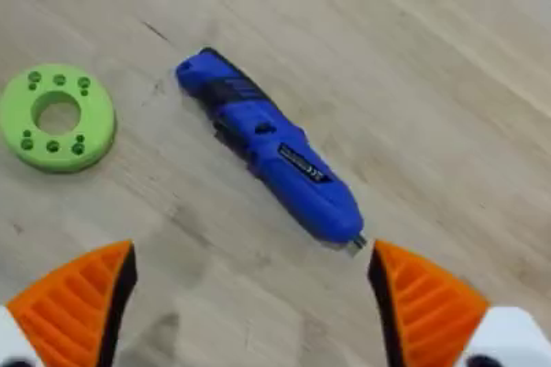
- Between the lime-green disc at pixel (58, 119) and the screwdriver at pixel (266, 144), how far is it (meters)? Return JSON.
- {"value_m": 0.173}
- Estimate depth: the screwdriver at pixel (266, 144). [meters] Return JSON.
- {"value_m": 0.405}
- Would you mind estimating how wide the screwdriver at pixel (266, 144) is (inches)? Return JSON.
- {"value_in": 2.1}
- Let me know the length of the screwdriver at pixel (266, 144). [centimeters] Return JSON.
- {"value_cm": 21.7}
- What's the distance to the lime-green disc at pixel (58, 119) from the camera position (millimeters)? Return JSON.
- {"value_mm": 415}
